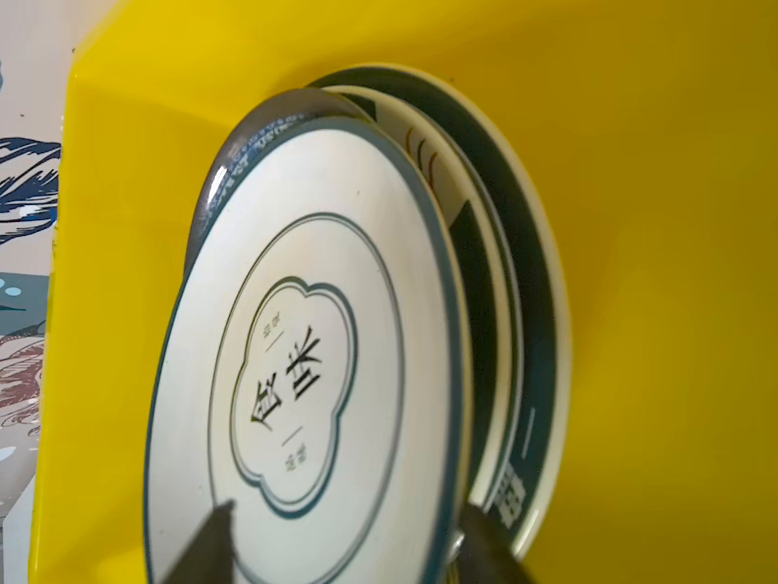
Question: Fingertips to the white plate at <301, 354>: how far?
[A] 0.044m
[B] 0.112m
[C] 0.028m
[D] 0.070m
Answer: D

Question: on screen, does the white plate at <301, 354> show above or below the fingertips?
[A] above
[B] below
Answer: A

